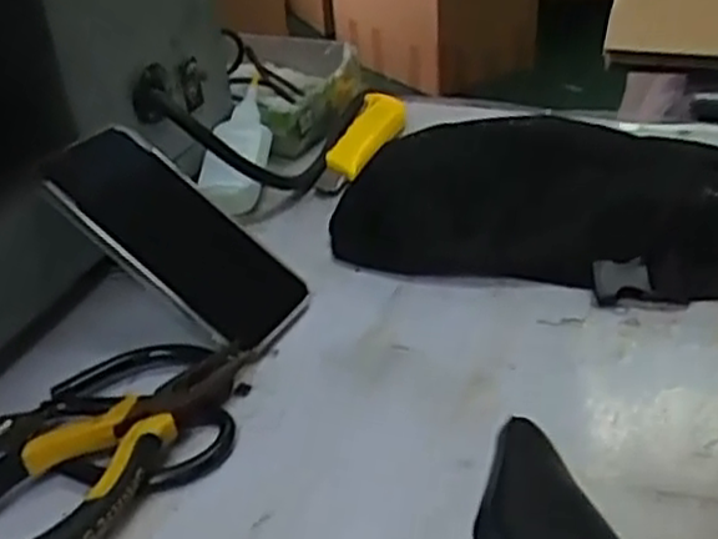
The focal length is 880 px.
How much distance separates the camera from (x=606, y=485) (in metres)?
0.40

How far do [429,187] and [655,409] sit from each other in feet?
0.73

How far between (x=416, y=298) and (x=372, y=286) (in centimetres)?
4.0

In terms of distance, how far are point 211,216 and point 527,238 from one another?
200 mm

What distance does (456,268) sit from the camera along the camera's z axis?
0.57 meters

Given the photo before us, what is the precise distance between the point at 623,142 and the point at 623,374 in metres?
0.17

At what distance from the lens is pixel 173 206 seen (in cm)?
52.2

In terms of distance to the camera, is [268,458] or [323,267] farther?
[323,267]

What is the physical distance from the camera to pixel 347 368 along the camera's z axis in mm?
509

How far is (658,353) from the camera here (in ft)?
1.58

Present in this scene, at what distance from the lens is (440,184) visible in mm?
591

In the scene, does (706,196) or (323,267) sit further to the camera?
(323,267)

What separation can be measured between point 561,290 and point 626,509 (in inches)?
7.02

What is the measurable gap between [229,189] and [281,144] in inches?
3.89

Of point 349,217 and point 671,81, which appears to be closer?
point 349,217

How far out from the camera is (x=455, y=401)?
466mm

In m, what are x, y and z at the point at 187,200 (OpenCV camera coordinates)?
(-0.104, -0.042, 0.538)

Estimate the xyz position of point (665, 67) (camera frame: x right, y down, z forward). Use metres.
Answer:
(0.289, -0.190, 0.815)

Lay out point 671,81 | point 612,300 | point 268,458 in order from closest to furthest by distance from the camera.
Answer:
point 268,458 → point 612,300 → point 671,81

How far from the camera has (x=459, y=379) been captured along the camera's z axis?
1.571ft

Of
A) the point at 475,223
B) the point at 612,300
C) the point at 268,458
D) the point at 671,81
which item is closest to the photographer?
the point at 268,458

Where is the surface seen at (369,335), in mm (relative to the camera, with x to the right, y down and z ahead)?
(6, 40, 530)

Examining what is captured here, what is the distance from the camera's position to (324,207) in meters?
0.66
